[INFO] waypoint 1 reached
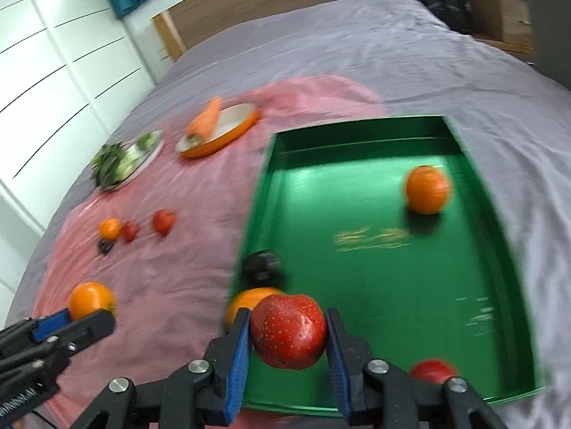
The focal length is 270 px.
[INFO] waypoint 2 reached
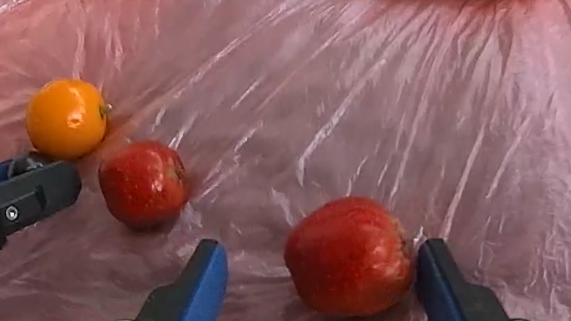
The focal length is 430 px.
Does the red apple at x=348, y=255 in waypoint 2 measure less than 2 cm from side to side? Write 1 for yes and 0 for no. 0
